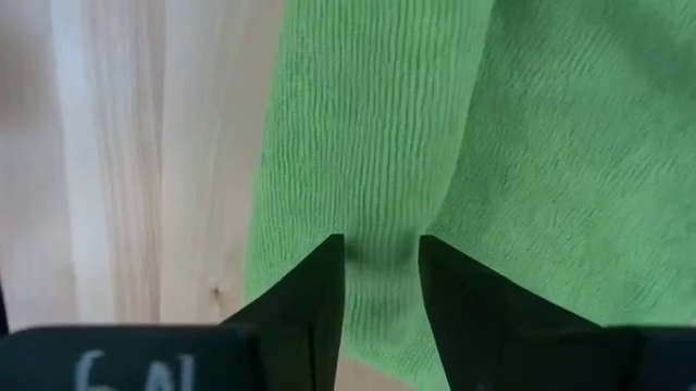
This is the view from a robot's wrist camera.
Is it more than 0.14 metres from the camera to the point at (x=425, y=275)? No.
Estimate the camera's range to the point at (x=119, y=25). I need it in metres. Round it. About 0.13 metres.
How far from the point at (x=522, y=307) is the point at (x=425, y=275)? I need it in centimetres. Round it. About 3 centimetres.
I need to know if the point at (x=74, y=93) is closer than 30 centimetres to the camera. Yes.
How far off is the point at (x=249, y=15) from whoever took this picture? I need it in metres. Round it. About 0.13 metres.
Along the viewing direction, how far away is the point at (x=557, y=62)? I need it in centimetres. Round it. About 11 centimetres.
